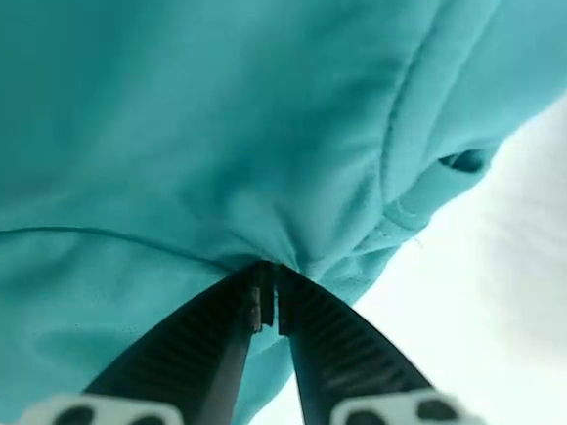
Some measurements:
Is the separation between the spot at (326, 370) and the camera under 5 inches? yep
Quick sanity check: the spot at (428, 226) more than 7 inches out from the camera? nope
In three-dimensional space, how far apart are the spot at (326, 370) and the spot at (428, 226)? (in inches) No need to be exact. around 2 inches
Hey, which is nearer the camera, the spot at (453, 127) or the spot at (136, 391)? the spot at (136, 391)
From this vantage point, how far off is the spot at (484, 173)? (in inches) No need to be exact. around 5 inches
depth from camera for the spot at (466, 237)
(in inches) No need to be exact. around 5 inches
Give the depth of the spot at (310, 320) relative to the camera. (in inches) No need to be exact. around 4 inches
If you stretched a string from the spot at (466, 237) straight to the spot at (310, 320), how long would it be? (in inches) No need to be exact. around 2 inches
